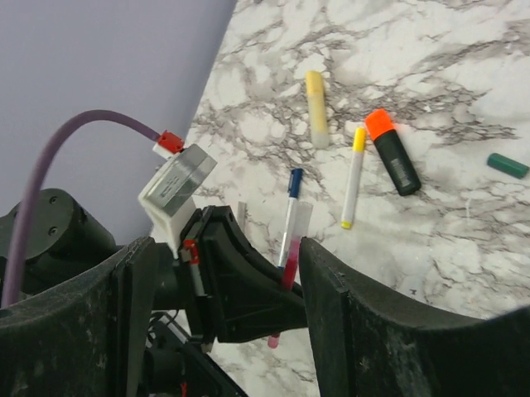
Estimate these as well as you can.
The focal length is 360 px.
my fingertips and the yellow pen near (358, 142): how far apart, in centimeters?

32.6

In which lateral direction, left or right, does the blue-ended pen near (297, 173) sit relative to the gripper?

right

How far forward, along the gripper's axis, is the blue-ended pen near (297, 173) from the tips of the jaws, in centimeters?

26.0

